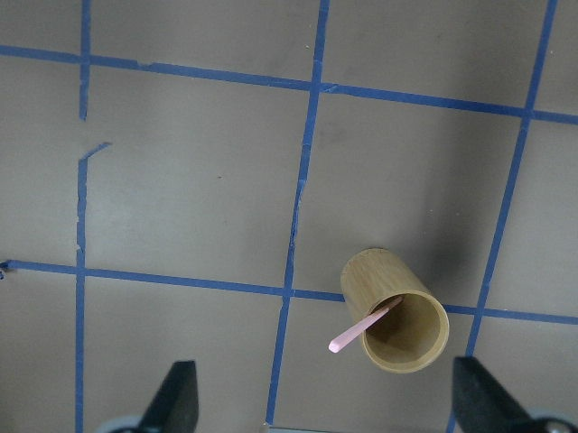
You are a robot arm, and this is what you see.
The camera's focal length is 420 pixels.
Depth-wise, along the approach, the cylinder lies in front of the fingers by 26 centimeters.
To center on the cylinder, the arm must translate right.
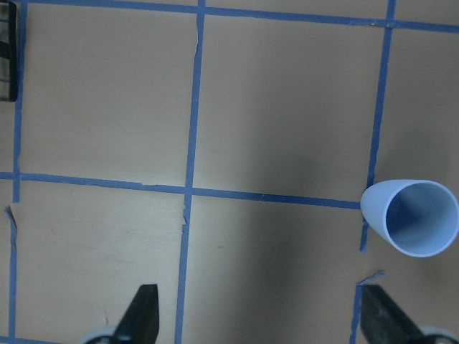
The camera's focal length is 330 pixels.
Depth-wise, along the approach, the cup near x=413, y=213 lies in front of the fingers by 26 centimeters.
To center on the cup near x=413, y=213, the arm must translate right.
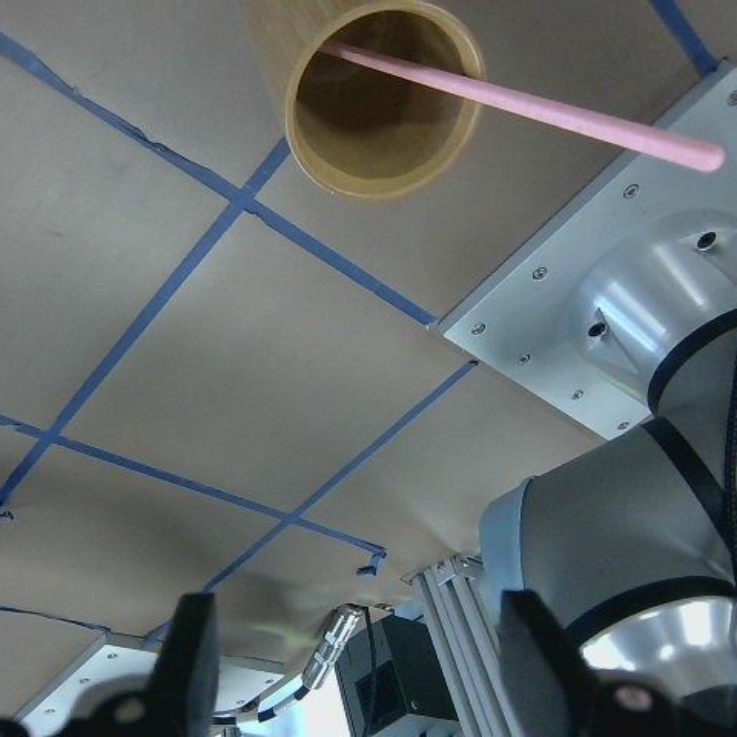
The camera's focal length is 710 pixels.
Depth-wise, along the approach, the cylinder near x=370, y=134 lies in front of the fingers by 19 centimeters.
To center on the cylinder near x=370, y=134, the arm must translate right.
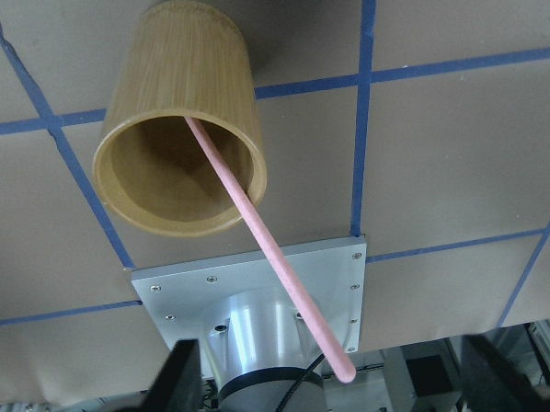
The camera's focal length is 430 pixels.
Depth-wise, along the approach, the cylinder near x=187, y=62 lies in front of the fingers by 8 centimeters.
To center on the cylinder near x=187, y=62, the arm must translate left.
